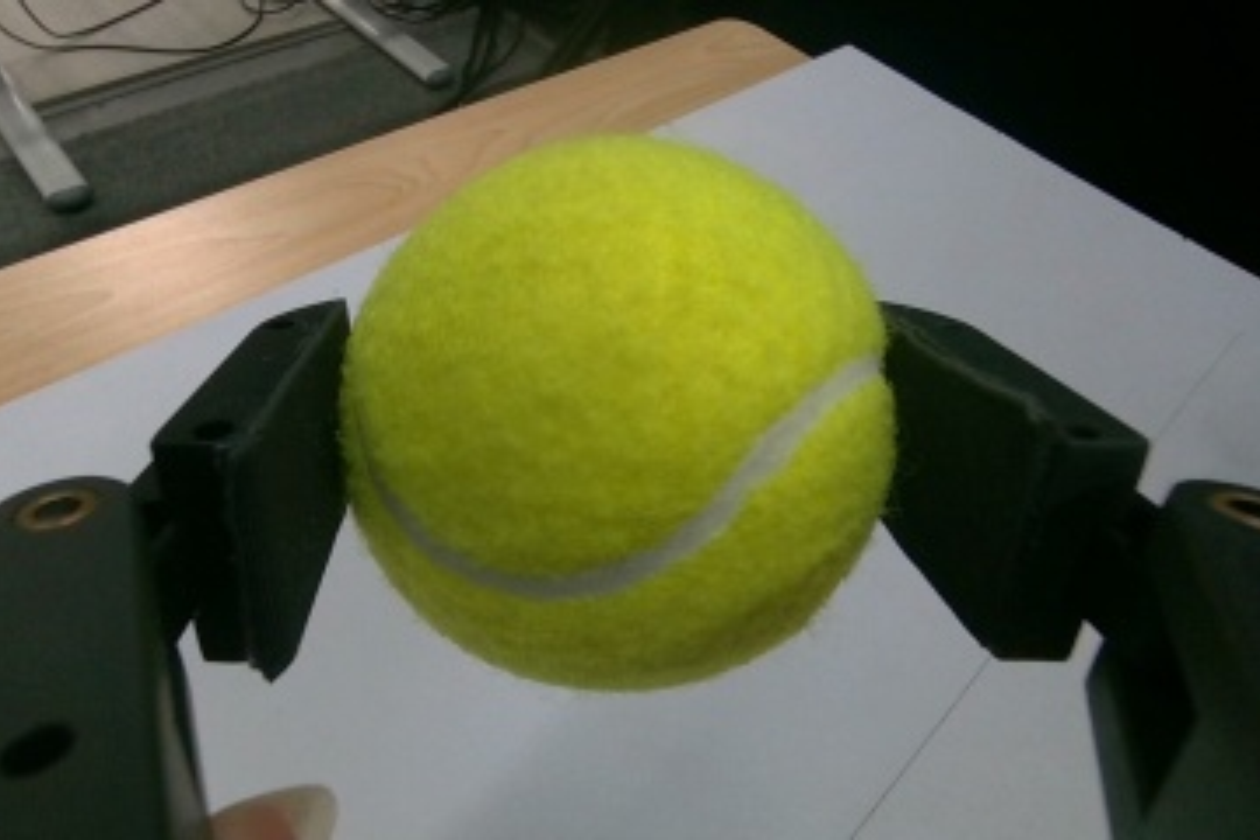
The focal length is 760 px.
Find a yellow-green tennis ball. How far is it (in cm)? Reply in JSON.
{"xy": [614, 397], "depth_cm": 6.1}
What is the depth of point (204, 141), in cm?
146.3
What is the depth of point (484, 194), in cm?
7.1
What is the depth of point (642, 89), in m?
0.518
